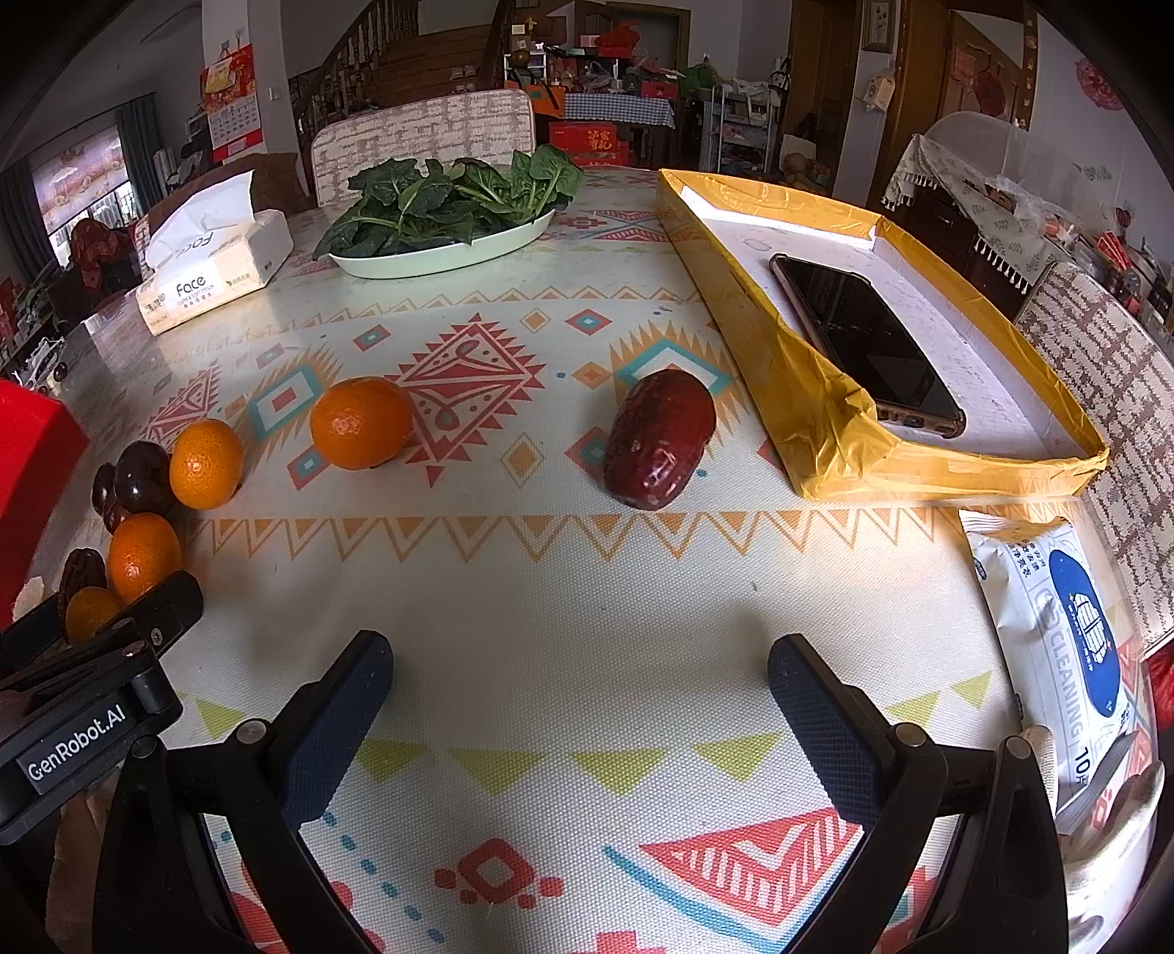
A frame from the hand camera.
Keeping the red date visible while masking the orange seen at 360,423, from which side of the image should a card slide in: right or left?
left
To shove the phone toward the middle of the image, which side of it do you press on, right or left?
right
Knock the orange seen at 360,423 into the red date: which way does the red date go on camera, left or right?
right
If a hand at the photo's centre reaches for the phone, does it go left or right?
right
If the red date and the phone were slid sideways until both sat on one line of sight from the camera, which would block the view of the other, the red date or the phone?
the red date
